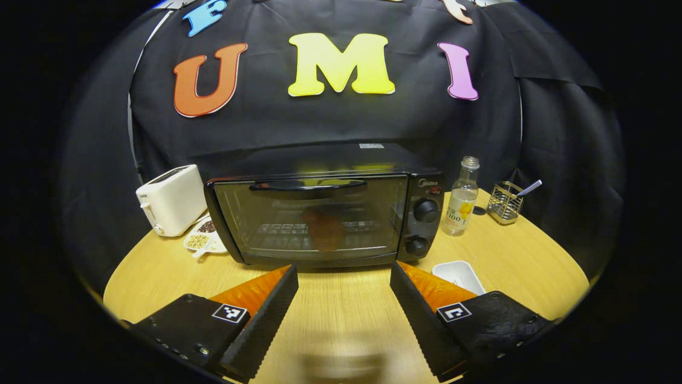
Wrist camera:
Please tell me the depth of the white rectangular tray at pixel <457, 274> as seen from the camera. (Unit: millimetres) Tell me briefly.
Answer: Around 231mm.
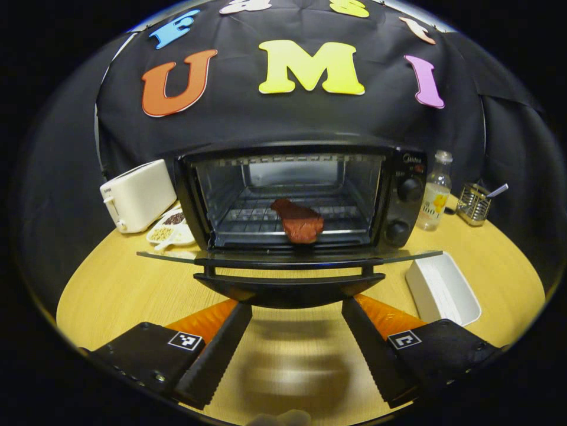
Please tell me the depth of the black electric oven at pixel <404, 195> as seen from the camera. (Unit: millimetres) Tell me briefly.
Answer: Around 191mm.
